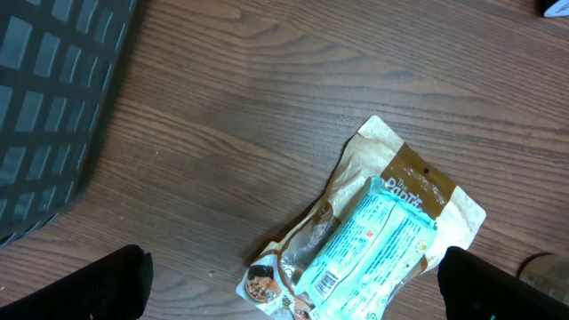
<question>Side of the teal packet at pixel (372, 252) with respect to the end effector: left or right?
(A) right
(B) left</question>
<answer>(A)</answer>
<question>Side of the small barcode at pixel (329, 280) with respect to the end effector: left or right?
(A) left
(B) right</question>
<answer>(B)</answer>
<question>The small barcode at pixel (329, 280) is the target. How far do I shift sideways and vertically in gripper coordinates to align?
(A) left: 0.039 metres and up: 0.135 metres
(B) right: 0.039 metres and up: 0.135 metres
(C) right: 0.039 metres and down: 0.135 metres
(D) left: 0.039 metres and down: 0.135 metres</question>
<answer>(C)</answer>
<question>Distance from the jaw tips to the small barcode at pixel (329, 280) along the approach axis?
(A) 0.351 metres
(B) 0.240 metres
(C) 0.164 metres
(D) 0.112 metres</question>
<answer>(D)</answer>
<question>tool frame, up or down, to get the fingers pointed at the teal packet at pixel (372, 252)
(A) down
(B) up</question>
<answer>(A)</answer>
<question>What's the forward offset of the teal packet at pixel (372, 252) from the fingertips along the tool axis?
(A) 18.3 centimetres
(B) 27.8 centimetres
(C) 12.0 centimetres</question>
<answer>(C)</answer>
